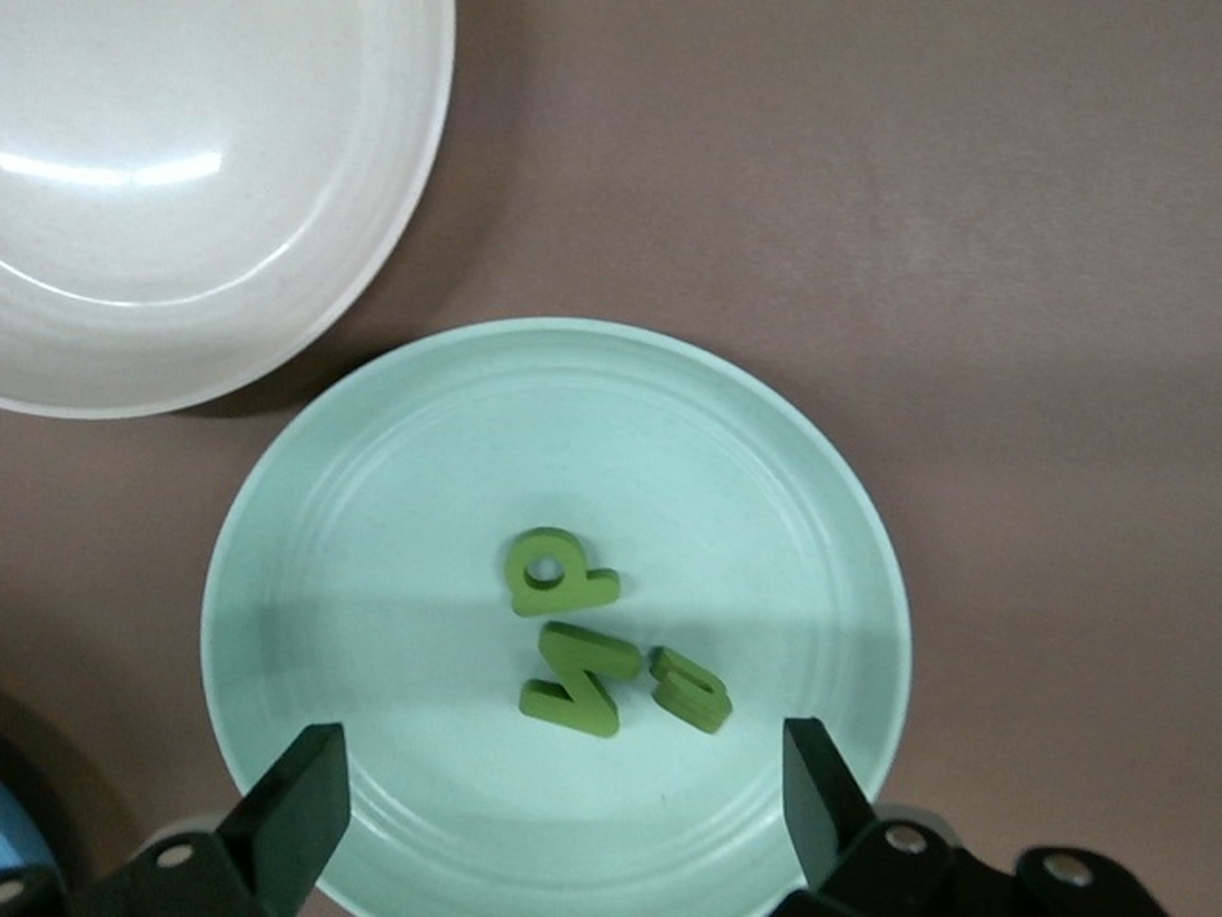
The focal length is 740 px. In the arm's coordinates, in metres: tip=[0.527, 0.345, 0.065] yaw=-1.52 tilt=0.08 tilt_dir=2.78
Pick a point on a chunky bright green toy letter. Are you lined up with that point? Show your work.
Chunky bright green toy letter: at (579, 705)
Where the gripper would land: (583, 617)
Offset right in the picture ≈ -0.001 m
Offset up in the picture ≈ -0.025 m
Picture right, in the arm's axes = (cos(yaw), sin(yaw)) = (cos(-1.52), sin(-1.52)) = (0.051, -0.999)
Picture up, in the arm's axes = (-sin(yaw), cos(yaw)) = (0.999, 0.051)
Move = offset right × picture right + offset up × picture up = -0.001 × (0.051, -0.999) + (-0.025) × (0.999, 0.051) = (-0.025, 0.000) m
Goal = tip + move = (0.527, 0.345) + (-0.025, 0.000) = (0.502, 0.345) m
Distance to move = √((-0.025)² + 0.000²) = 0.025 m
Lined up (within 0.02 m)? 0.025 ≥ 0.02, so no
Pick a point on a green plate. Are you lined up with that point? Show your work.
Green plate: at (358, 612)
Where the gripper would land: (583, 617)
Offset right in the picture ≈ -0.069 m
Offset up in the picture ≈ 0.004 m
Picture right, in the arm's axes = (cos(yaw), sin(yaw)) = (cos(-1.52), sin(-1.52)) = (0.051, -0.999)
Picture up, in the arm's axes = (-sin(yaw), cos(yaw)) = (0.999, 0.051)
Move = offset right × picture right + offset up × picture up = -0.069 × (0.051, -0.999) + 0.004 × (0.999, 0.051) = (0.000, 0.069) m
Goal = tip + move = (0.527, 0.345) + (0.000, 0.069) = (0.527, 0.414) m
Distance to move = √(0.000² + 0.069²) = 0.069 m
Lined up (within 0.02 m)? 0.069 ≥ 0.02, so no
